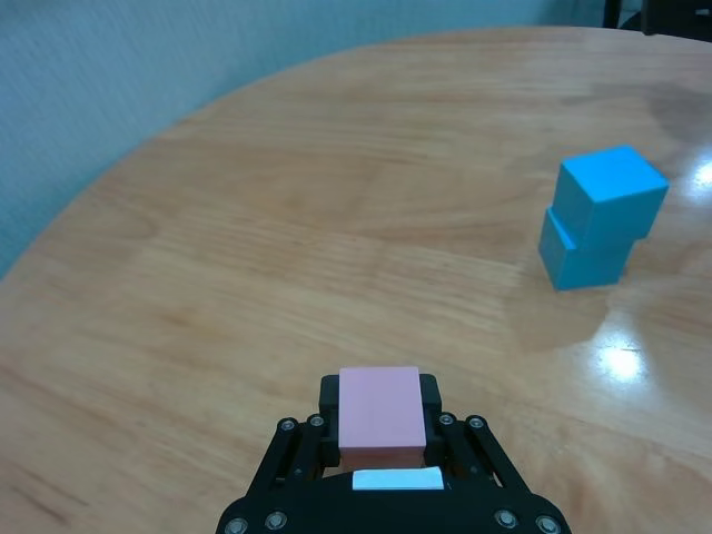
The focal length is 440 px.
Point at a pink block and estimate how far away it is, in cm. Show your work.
Pixel: (382, 427)
Opposite edges: (339, 417), (422, 417)
Size in pixels = 422 − 339 = 83 px
True size ≈ 2.8 cm
Distance from the camera = focal length × true size ÷ size in pixels = 440 × 2.8 ÷ 83 = 14.8 cm
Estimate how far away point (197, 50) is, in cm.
41.6
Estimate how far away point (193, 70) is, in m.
0.420
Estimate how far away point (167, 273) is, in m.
0.280
